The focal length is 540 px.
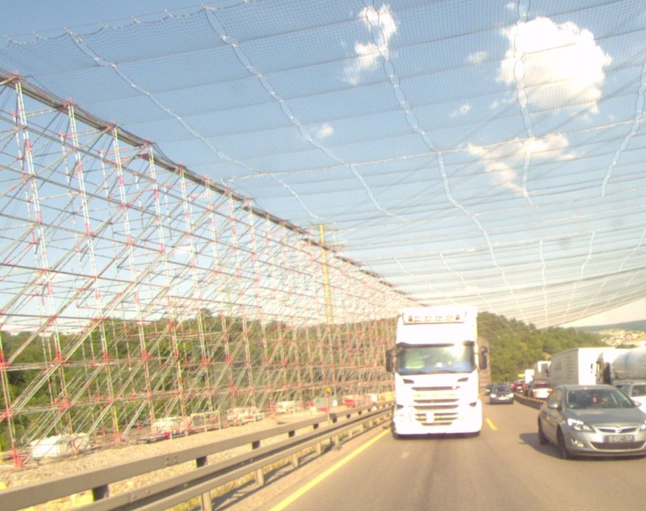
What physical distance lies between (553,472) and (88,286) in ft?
97.5

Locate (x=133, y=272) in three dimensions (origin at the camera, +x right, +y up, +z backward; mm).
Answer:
(-10853, -1382, -36771)

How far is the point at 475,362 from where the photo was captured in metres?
17.2

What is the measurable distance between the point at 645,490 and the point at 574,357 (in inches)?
1305

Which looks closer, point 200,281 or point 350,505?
point 350,505

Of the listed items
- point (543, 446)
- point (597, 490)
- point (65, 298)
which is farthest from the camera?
point (65, 298)

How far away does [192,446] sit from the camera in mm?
24912

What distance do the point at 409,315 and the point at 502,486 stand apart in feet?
33.3

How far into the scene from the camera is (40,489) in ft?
66.7

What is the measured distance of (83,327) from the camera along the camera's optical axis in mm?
32687

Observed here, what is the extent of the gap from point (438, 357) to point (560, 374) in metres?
31.5

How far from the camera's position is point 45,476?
2077cm

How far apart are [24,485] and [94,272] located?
37.3 feet

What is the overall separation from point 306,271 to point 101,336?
31.7m

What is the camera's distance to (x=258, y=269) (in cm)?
4375

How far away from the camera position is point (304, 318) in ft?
165

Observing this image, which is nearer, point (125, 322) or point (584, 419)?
point (584, 419)

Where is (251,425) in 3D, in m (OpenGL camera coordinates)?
(-4.39, -10.69, -34.77)

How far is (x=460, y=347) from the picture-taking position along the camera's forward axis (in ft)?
50.1

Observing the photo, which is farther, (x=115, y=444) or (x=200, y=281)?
(x=200, y=281)

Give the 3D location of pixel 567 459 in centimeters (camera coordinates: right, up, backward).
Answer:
(502, -404, -984)

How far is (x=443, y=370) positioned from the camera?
14.4m

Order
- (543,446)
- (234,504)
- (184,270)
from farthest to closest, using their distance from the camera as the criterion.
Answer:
(184,270) → (543,446) → (234,504)
